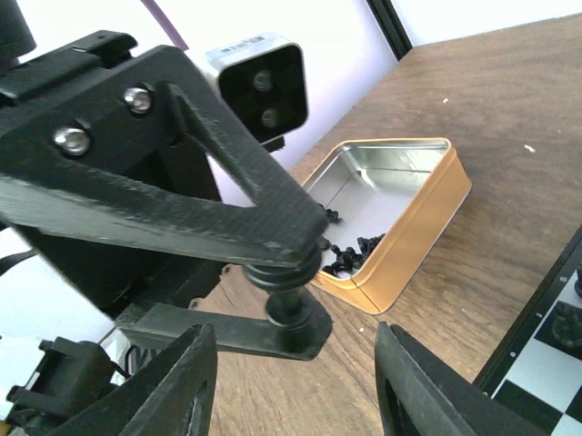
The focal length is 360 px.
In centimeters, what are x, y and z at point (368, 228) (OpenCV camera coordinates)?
(9.3, 1.2, 41.5)

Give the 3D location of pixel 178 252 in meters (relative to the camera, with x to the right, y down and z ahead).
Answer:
(-0.026, 0.008, 0.083)

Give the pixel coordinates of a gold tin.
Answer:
[400, 209]

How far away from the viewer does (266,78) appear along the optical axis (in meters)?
0.152

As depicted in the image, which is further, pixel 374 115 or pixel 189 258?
pixel 374 115

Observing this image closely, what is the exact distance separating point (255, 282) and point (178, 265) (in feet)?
0.233

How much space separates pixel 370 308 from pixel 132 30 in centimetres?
55.4

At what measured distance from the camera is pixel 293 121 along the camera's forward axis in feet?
0.568

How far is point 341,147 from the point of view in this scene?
1.584ft

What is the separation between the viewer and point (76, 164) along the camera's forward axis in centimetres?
8.5

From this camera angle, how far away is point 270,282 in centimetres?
8.2

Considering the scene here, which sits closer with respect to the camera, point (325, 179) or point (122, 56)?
point (122, 56)

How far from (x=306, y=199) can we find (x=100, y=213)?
4.8cm

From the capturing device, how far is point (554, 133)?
34.7cm

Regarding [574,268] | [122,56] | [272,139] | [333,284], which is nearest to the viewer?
[122,56]

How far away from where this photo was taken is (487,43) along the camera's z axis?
542 millimetres

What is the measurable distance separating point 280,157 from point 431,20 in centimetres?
38.6

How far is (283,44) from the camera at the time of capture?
14.7 cm
